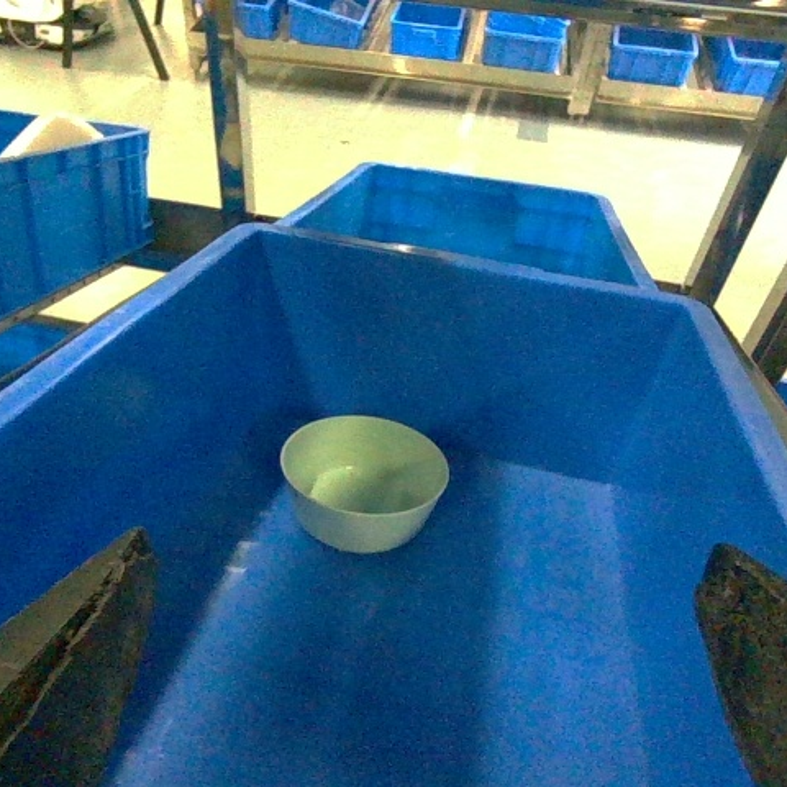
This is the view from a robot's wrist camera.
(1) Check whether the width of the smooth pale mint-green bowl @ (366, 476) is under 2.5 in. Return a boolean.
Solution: false
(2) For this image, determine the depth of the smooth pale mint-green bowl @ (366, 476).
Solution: roughly 53.0 cm
